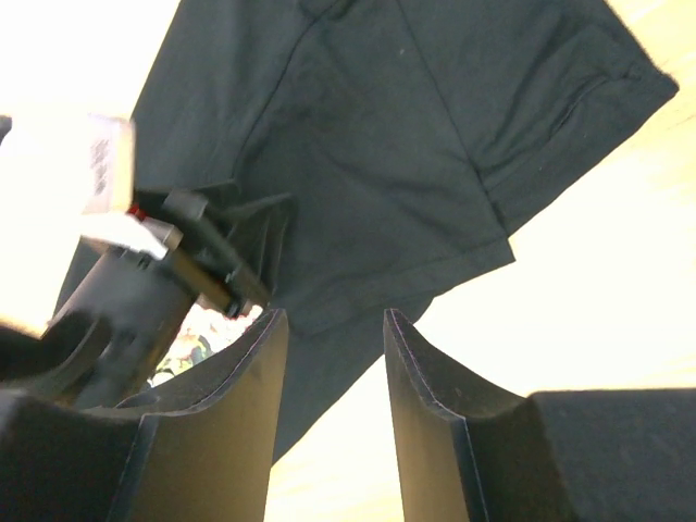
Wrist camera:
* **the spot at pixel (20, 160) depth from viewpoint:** 0.164 m
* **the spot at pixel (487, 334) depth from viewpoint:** 0.324 m
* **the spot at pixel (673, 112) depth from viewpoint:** 0.257 m
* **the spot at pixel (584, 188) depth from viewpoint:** 0.281 m
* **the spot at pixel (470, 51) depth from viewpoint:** 0.278 m
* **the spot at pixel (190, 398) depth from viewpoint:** 0.075 m
